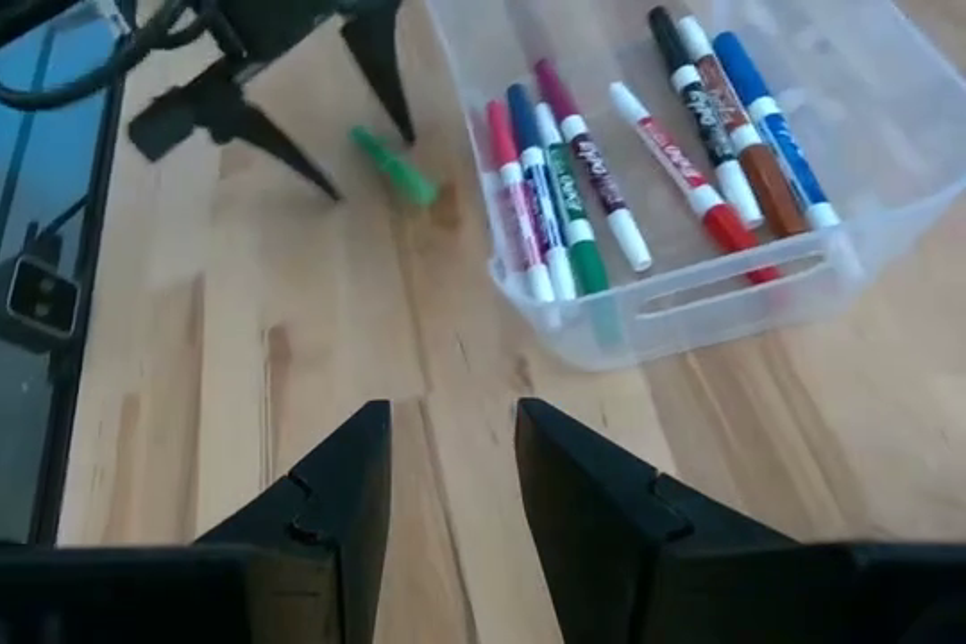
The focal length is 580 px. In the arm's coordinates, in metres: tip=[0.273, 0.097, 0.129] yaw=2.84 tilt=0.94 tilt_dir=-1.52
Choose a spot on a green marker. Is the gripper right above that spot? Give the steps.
Green marker: pixel (394, 169)
Going straight down, the gripper lands at: (588, 528)
Error right in the picture ≈ -0.078 m
Error up in the picture ≈ 0.199 m
Picture right, in the arm's axes = (cos(yaw), sin(yaw)) = (cos(2.84), sin(2.84)) = (-0.955, 0.297)
Picture up, in the arm's axes = (-sin(yaw), cos(yaw)) = (-0.297, -0.955)
Move = error right × picture right + error up × picture up = -0.078 × (-0.955, 0.297) + 0.199 × (-0.297, -0.955) = (0.015, -0.213) m
Goal = tip + move = (0.273, 0.097) + (0.015, -0.213) = (0.288, -0.116) m
Distance to move = √(0.015² + (-0.213)²) = 0.214 m
Lined up (within 0.02 m)? 0.214 ≥ 0.02, so no
